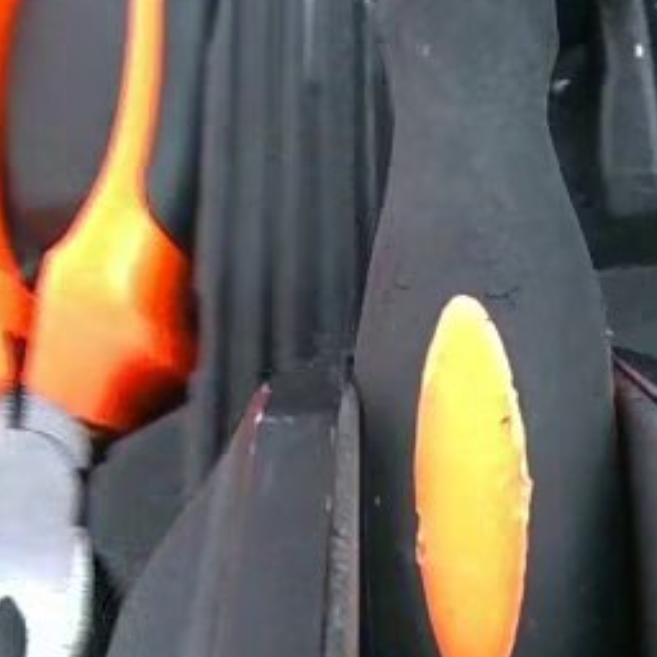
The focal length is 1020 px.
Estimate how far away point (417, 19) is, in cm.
9.4
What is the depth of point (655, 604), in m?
0.073
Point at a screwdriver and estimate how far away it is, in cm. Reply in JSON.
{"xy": [478, 435], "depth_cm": 7.8}
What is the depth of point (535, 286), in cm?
8.2
